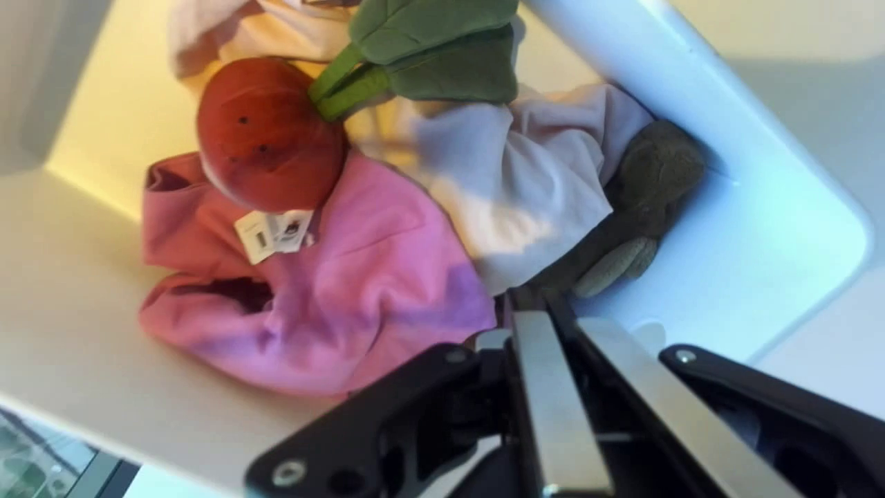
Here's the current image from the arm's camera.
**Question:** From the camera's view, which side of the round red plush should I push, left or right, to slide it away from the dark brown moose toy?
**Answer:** Right

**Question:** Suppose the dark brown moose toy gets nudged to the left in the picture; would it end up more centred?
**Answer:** Yes

